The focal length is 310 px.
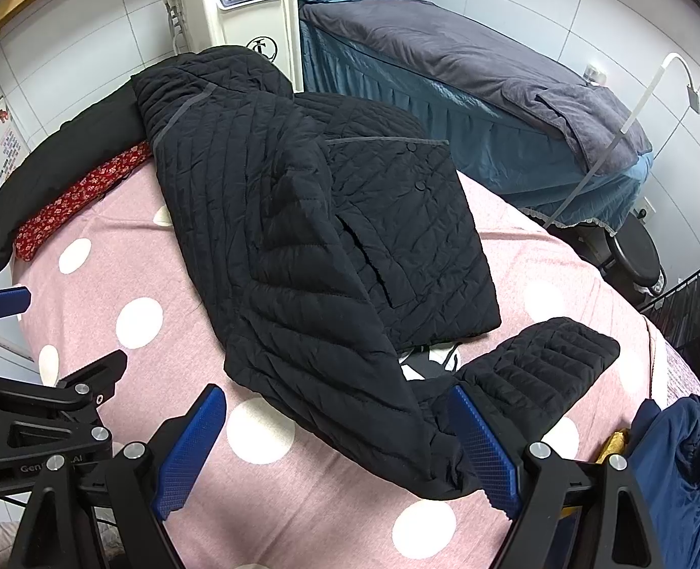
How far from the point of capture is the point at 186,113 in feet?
1.503

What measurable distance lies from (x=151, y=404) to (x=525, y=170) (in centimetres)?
112.4

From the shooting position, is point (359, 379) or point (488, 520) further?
point (488, 520)

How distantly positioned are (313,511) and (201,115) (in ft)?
2.185

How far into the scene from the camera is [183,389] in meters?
0.422

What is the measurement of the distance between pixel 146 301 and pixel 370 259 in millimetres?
417

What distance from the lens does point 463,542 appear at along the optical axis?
32.8cm

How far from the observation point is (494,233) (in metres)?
0.544

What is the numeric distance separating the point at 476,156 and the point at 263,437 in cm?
104.2

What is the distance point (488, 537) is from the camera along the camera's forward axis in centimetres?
32.9

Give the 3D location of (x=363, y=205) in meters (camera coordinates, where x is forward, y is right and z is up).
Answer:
(0.383, 0.017, 0.099)

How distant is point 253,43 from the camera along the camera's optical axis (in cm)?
85.3

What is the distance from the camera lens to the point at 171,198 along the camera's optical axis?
0.444 metres

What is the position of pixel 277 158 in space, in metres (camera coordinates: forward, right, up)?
(0.311, -0.076, 0.136)

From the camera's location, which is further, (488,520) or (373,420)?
(488,520)

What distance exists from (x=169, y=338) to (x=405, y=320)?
1.265 ft

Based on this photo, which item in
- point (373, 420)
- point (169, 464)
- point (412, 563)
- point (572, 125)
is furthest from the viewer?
point (572, 125)

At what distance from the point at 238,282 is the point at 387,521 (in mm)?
392

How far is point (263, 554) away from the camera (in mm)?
313

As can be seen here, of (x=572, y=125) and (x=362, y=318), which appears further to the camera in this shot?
(x=572, y=125)

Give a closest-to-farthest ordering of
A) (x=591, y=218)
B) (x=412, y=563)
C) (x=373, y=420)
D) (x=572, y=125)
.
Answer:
(x=373, y=420) < (x=412, y=563) < (x=572, y=125) < (x=591, y=218)

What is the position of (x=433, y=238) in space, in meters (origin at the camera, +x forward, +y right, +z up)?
(0.382, 0.106, 0.059)

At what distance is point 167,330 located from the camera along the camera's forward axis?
463 millimetres
